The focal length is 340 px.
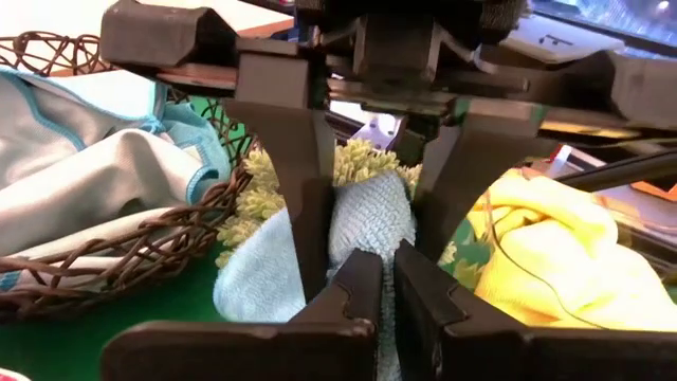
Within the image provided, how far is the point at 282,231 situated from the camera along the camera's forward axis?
13.3 cm

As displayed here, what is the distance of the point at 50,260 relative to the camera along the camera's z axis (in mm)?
156

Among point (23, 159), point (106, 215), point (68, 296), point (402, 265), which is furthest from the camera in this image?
point (23, 159)

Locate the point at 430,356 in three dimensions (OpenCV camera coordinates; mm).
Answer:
(16, 30, 63)

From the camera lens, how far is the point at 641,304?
247mm

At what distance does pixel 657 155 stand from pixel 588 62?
13.52 inches

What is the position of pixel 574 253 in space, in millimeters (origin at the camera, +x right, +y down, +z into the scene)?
(165, 42, 240)

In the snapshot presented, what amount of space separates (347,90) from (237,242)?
127 mm

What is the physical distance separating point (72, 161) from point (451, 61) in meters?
0.22

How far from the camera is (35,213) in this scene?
19.5 centimetres

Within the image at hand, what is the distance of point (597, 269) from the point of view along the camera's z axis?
0.791 feet

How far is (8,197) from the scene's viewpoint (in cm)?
19.1

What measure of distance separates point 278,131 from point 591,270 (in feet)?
0.81

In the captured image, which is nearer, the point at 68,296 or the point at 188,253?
the point at 68,296

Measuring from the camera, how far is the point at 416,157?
0.45m

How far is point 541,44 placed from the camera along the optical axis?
680 mm

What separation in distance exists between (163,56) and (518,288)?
256 millimetres

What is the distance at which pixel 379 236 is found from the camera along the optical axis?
0.319 feet

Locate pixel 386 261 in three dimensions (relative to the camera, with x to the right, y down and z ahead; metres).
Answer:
(0.012, 0.018, 0.090)

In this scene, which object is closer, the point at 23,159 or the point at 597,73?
the point at 597,73

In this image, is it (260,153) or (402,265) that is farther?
(260,153)

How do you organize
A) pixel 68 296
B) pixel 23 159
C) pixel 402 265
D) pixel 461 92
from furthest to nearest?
pixel 23 159
pixel 68 296
pixel 461 92
pixel 402 265

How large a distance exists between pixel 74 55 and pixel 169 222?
28.5 centimetres
